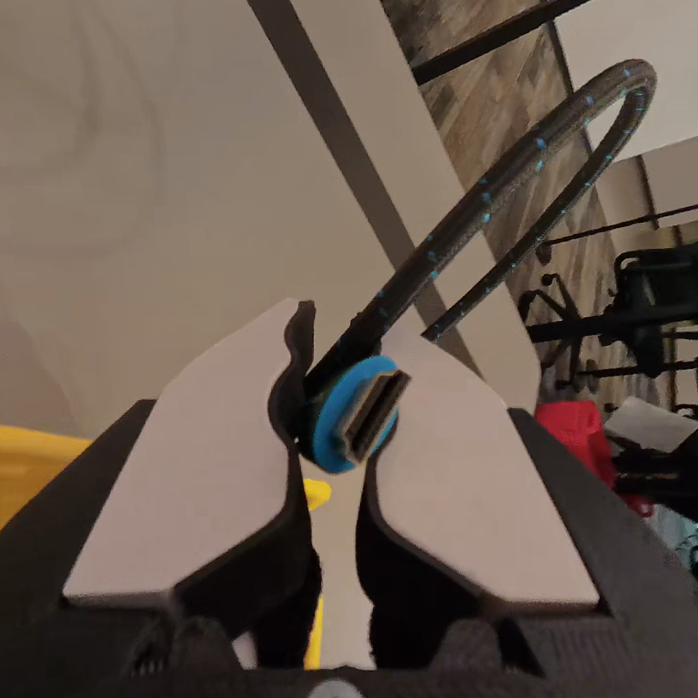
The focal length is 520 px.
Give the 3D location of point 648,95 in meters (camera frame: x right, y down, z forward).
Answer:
(0.068, -0.058, 0.122)

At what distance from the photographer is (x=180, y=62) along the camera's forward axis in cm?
28.3

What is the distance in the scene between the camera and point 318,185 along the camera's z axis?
36.6 centimetres

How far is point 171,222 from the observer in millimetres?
265

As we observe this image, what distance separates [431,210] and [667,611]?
1.540 feet

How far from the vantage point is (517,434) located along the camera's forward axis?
0.09 meters

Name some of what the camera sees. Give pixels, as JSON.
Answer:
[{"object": "HDMI cable plug", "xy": [359, 413]}, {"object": "braided black-and-blue cable", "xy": [578, 187]}]

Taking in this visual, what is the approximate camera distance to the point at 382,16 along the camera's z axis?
1.555ft

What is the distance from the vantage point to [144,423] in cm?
8.7

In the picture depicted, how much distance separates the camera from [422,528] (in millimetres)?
72

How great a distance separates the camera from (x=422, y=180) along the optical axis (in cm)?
49.5

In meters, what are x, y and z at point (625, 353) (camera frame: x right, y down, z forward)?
(2.377, 0.039, 4.593)
